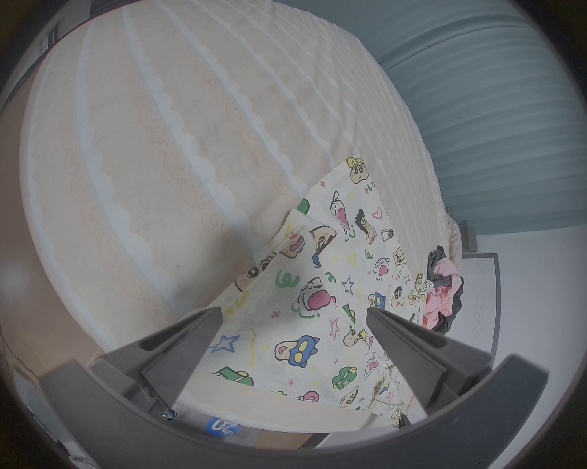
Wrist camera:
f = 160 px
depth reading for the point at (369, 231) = 0.24 m
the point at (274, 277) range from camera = 0.12 m
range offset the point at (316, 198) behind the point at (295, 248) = 0.04 m
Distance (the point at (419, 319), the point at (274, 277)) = 0.56 m
